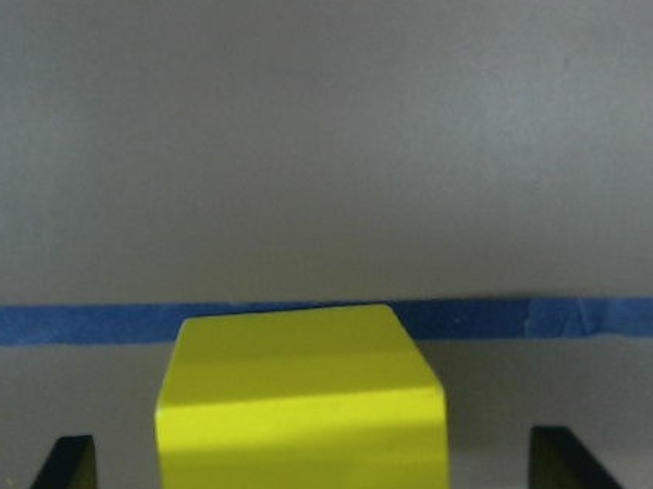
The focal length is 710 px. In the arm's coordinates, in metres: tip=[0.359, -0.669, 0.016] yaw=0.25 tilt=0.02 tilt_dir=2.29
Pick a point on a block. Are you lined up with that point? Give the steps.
Block: pixel (301, 420)
Where the gripper would land: (307, 447)
Error right in the picture ≈ -0.003 m
Error up in the picture ≈ 0.024 m
Picture right, in the arm's axes = (cos(yaw), sin(yaw)) = (cos(0.25), sin(0.25)) = (0.969, 0.247)
Picture up, in the arm's axes = (-sin(yaw), cos(yaw)) = (-0.247, 0.969)
Move = error right · picture right + error up · picture up = -0.003 · (0.969, 0.247) + 0.024 · (-0.247, 0.969) = (-0.009, 0.023) m
Goal = tip + move = (0.359, -0.669) + (-0.009, 0.023) = (0.350, -0.646) m
Length of the move = √((-0.009)² + 0.023²) = 0.025 m
Lined up (within 0.02 m)? 0.025 ≥ 0.02, so no
